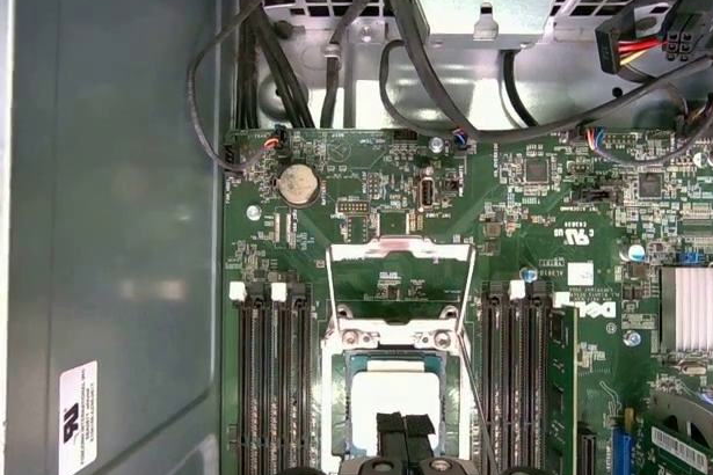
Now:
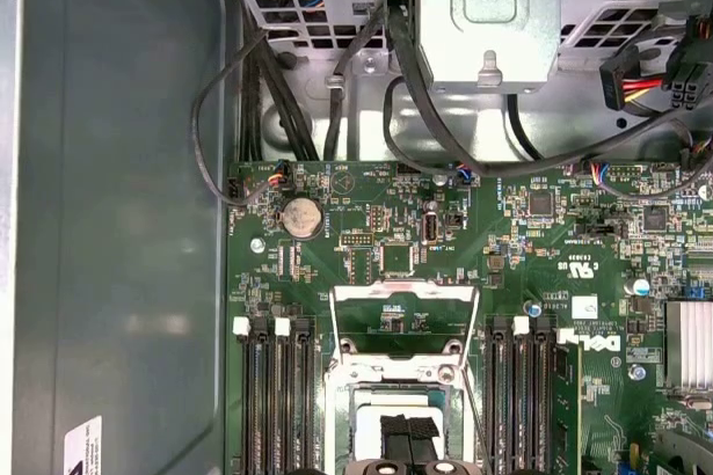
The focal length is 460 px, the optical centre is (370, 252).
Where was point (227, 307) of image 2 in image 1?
[223, 275]
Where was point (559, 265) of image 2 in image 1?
[555, 232]
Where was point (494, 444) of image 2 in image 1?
[490, 410]
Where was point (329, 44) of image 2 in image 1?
[326, 12]
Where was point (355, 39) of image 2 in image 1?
[351, 6]
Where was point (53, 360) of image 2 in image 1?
[48, 297]
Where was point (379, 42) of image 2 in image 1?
[376, 9]
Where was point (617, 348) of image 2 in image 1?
[612, 314]
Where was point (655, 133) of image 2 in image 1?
[650, 103]
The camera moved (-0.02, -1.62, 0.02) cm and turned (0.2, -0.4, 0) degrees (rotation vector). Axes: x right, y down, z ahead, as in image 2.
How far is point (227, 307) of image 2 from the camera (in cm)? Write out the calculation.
Same point in image 1: (223, 275)
Lens distortion: small
Without the rotation = (223, 275) rotated by (-0.2, 0.4, 0) degrees = (227, 277)
Parallax in y = 277 - 307 = -30 px
Pixels from centre = 277 - 252 = 25 px
Depth = (focal length * move down - pixels from centre * move ahead) / parallax = (460 * (-1.62) - 25 * 0.02) / (-30) = (-745.2 - 0.5) / (-30) = -745.7 / (-30) = 24.9 cm
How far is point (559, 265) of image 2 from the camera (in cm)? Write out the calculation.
Same point in image 1: (555, 232)
Lens distortion: small
Without the rotation = (555, 232) rotated by (-0.2, 0.4, 0) degrees = (559, 234)
Parallax in y = 234 - 265 = -31 px
Pixels from centre = 234 - 252 = -18 px
Depth = (focal length * move down - pixels from centre * move ahead) / parallax = (460 * (-1.62) - (-18) * 0.02) / (-31) = (-745.2 - (-0.36)) / (-31) = -744.84 / (-31) = 24.0 cm
